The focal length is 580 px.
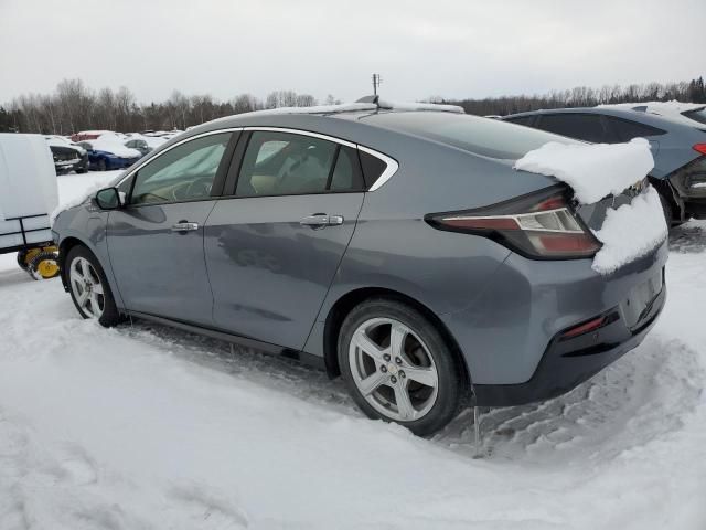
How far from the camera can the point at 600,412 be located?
2.97 m

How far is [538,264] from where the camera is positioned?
2.31 meters

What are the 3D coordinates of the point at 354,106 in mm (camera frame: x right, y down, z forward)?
(9, -906, 3320)

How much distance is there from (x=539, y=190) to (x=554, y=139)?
0.91 metres

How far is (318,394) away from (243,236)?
3.23 ft

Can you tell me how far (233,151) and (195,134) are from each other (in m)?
0.44

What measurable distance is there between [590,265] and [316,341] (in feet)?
4.54

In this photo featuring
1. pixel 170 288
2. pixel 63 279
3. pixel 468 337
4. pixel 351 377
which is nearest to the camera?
pixel 468 337

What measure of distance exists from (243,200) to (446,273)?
53.6 inches

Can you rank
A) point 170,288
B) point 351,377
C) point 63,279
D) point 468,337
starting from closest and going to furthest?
point 468,337 → point 351,377 → point 170,288 → point 63,279

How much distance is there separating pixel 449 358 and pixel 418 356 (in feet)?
0.69

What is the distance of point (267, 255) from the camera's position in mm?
3070

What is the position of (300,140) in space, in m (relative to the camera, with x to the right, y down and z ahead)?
(-0.28, -0.67, 3.11)

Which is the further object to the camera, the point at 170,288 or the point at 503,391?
the point at 170,288

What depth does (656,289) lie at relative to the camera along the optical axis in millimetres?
2875

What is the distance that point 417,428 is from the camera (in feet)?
8.97

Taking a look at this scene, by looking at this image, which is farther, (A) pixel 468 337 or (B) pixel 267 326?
(B) pixel 267 326

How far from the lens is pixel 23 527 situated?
2211 millimetres

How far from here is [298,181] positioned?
3.04 m

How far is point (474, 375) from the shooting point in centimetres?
250

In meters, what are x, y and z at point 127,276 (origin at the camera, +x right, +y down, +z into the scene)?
(-1.58, 0.08, 4.07)

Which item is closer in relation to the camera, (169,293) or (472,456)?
(472,456)

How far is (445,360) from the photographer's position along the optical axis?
254 centimetres
